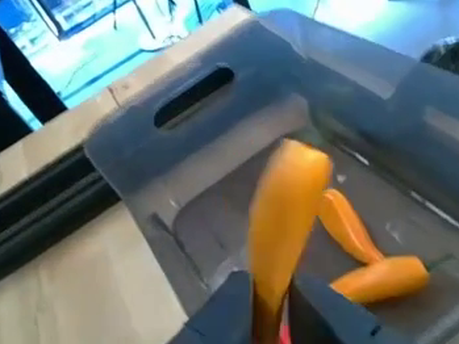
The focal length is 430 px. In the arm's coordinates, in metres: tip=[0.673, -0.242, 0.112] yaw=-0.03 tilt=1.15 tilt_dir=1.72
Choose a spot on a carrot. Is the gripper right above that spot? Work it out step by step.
Carrot: at (283, 229)
Spot straight below the gripper: (277, 290)
Offset right in the picture ~ 0.008 m
Offset up in the picture ~ 0.001 m
Picture right, in the arm's axes = (cos(yaw), sin(yaw)) = (cos(-0.03), sin(-0.03)) = (1.000, -0.030)
Picture up, in the arm's axes = (-sin(yaw), cos(yaw)) = (0.030, 1.000)
Move = offset right * picture right + offset up * picture up = 0.008 * (1.000, -0.030) + 0.001 * (0.030, 1.000) = (0.008, 0.001) m
New position = tip + move = (0.673, -0.242) + (0.008, 0.001) = (0.681, -0.241) m
Length of the move = sqrt(0.008**2 + 0.001**2) = 0.008 m
Lined up (within 0.02 m)? 0.008 < 0.02, so yes
